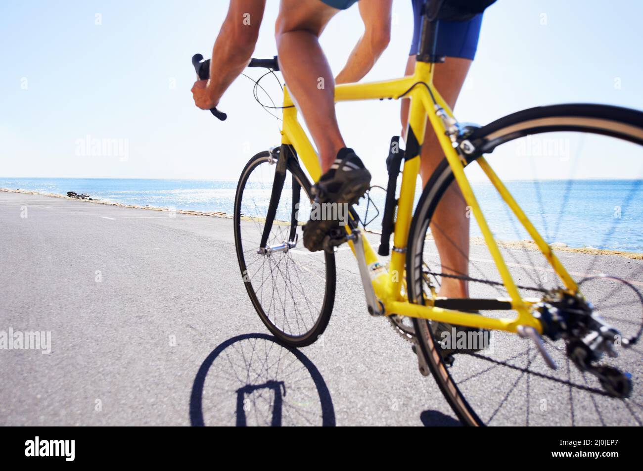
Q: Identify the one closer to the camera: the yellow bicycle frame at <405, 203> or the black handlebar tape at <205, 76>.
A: the yellow bicycle frame
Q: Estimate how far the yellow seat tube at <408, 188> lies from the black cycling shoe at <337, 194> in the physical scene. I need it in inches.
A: 6.1 in
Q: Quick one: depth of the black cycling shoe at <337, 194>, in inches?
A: 39.4 in
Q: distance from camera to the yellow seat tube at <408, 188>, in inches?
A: 39.5 in
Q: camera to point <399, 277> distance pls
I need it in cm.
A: 102.5 cm
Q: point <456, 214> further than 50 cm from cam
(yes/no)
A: yes
